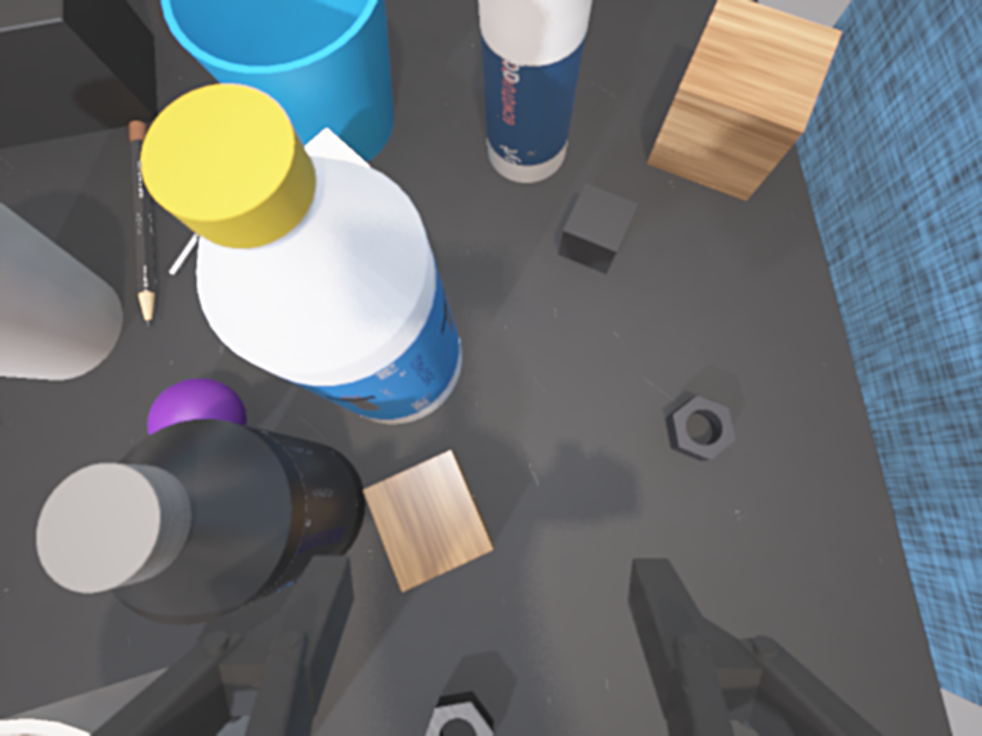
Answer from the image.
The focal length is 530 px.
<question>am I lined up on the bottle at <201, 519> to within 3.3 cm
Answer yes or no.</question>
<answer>No.</answer>
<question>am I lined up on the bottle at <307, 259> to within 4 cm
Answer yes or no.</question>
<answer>No.</answer>
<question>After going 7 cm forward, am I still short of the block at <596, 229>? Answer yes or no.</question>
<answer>Yes.</answer>
